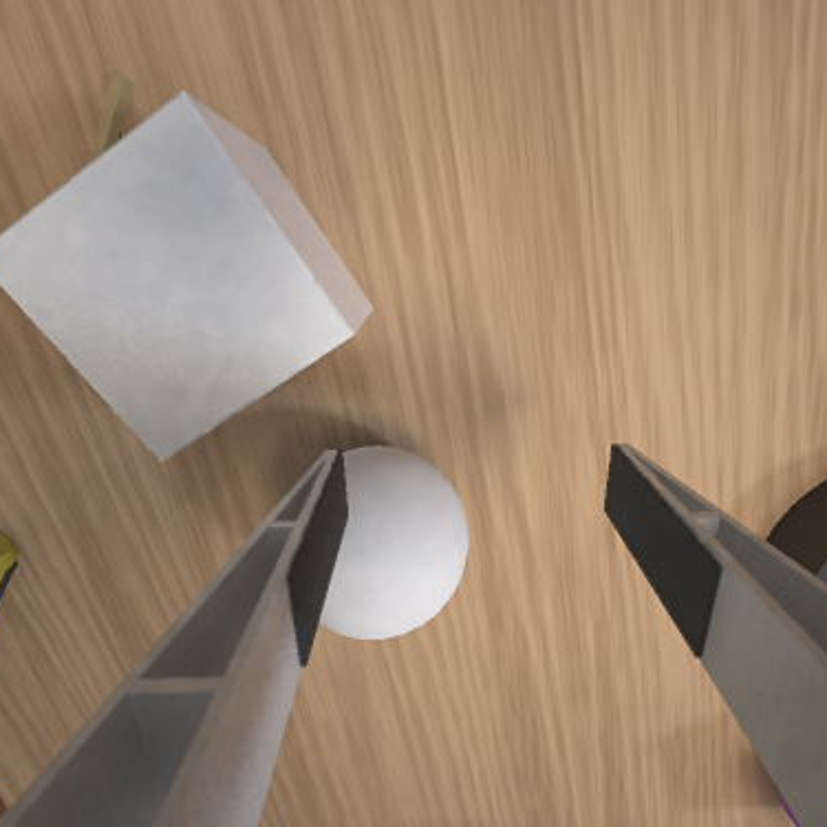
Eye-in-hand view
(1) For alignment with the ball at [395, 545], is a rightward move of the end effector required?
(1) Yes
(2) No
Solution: (2)
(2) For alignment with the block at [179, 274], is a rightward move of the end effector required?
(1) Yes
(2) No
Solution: (2)
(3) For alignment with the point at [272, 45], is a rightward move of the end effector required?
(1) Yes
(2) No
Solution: (2)
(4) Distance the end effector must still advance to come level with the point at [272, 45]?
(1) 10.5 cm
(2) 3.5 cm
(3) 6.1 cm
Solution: (3)
